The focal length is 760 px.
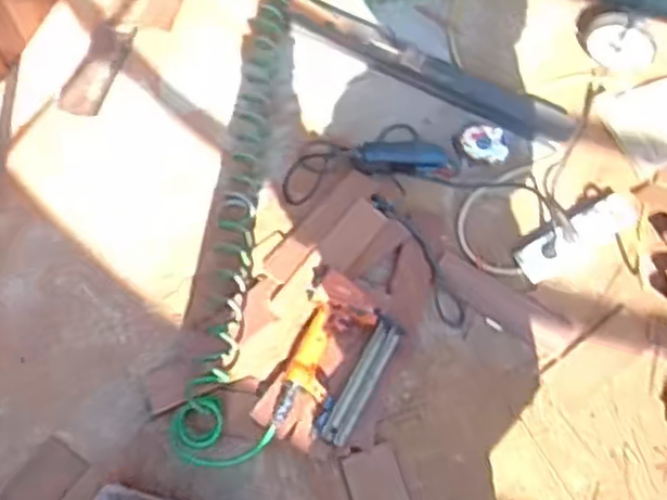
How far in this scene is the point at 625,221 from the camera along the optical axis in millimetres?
1438

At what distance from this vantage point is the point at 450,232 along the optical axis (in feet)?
4.74

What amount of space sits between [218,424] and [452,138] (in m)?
0.65

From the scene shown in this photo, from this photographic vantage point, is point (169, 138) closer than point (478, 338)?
No

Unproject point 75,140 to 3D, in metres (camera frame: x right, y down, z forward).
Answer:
(-0.494, -0.218, 1.489)

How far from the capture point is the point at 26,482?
1.27 metres

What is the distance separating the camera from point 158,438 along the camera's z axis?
1.28 m

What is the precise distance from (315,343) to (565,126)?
66.6 centimetres

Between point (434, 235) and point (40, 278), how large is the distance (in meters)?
0.71

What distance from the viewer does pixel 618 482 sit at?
1283 mm

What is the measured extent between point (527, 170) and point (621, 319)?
13.74 inches

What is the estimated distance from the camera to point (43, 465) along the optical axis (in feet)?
4.18

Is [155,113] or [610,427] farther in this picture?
[155,113]

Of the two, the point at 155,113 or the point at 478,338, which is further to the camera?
the point at 155,113

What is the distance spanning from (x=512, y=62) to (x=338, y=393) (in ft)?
2.70

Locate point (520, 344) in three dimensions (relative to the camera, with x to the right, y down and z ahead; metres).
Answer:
(0.330, 0.158, 1.353)

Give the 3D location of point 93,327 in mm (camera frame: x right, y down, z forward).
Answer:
(-399, 119, 1358)

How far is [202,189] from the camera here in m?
1.45

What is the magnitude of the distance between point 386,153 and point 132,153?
1.617 ft

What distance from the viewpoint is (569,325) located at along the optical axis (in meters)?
1.36

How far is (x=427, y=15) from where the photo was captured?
164.1cm
